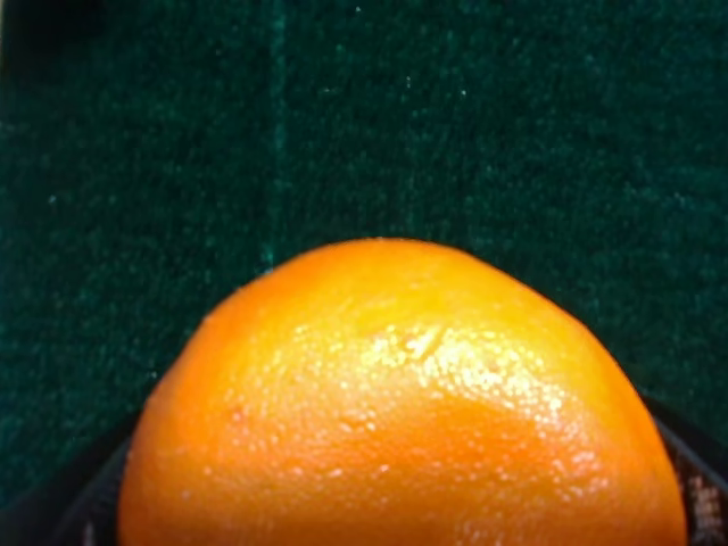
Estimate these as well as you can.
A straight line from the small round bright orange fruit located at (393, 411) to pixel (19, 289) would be 4 inches long.
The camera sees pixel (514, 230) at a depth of 6 inches.
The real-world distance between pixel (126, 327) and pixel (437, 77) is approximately 3 inches.
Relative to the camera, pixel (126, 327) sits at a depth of 6 inches.
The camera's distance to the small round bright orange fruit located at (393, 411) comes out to 3 inches.
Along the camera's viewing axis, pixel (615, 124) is 6 inches out.
